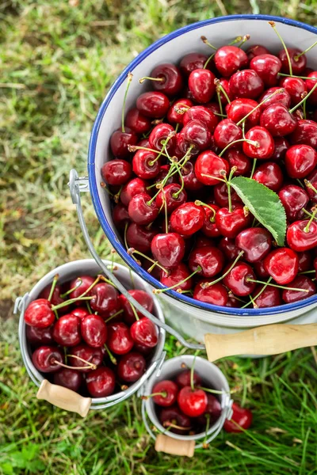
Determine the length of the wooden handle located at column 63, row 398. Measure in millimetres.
39 millimeters

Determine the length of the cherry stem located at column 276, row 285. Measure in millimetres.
40 millimeters

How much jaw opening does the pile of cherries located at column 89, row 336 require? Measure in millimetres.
101 millimeters

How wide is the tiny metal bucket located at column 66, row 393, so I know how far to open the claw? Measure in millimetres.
109 millimeters

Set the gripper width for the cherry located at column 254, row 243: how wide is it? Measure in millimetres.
23 millimeters

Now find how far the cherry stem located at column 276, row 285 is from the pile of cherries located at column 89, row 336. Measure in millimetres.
161 millimeters

